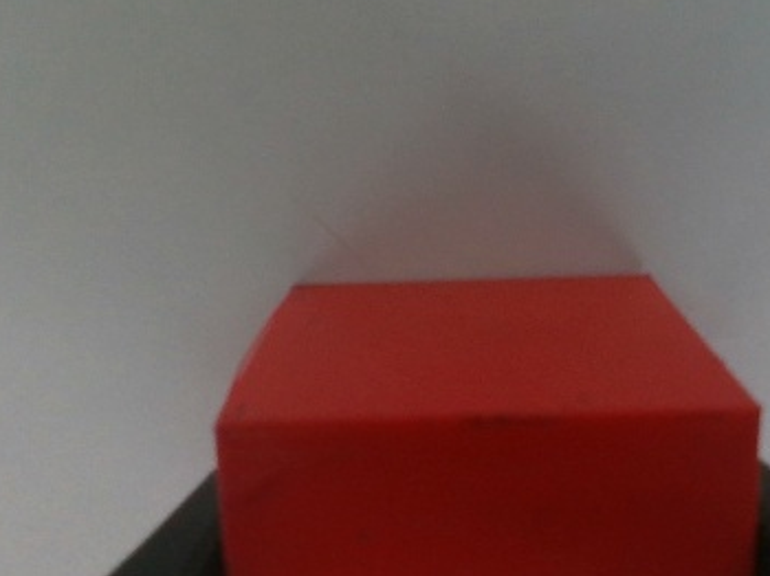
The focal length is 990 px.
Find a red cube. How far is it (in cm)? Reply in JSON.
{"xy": [489, 467], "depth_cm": 9.3}
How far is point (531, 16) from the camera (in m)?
0.13
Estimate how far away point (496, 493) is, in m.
0.09
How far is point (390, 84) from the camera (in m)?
0.13
